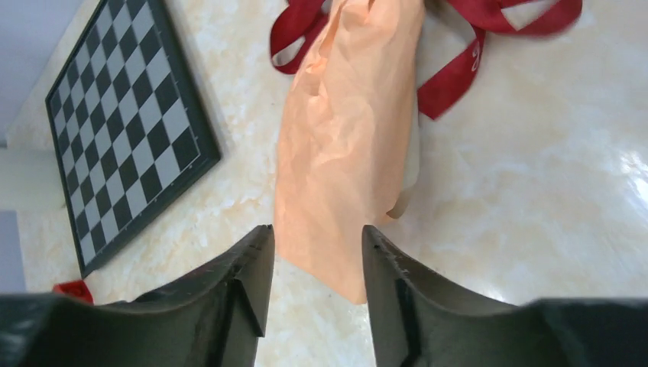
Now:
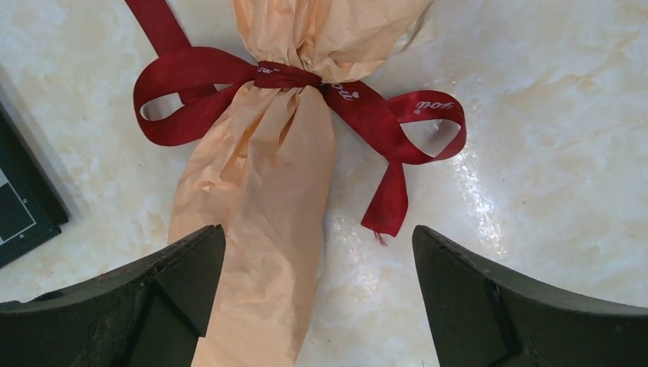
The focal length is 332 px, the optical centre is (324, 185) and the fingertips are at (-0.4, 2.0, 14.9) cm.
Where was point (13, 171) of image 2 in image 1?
[193, 116]
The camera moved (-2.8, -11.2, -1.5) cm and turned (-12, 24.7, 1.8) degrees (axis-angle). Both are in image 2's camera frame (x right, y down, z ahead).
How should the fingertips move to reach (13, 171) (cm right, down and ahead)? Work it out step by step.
In image 1: (193, 116)
Lens distortion: small
With the camera's turn undone = (193, 116) rotated by (12, -24.7, -1.8) degrees = (-53, 5)
Disparity in y = 5 - 171 = -166 px
Pixels from centre = 5 - 185 = -180 px
Depth = (focal length * move down - pixels from centre * move ahead) / disparity = (332 * (-11.2) - (-180) * (-1.5)) / (-166) = (-3718.4 - 270) / (-166) = -3988.4 / (-166) = 24.0 cm
Right of the camera ~ -22.9 cm
Down from the camera ~ -1.0 cm
From the fingertips = (right, down, depth) - fingertips = (-22.9, -1.0, 24.0) - (-0.4, 2.0, 14.9) = (-22.5, -3.0, 9.1) cm
Between the fingers? no
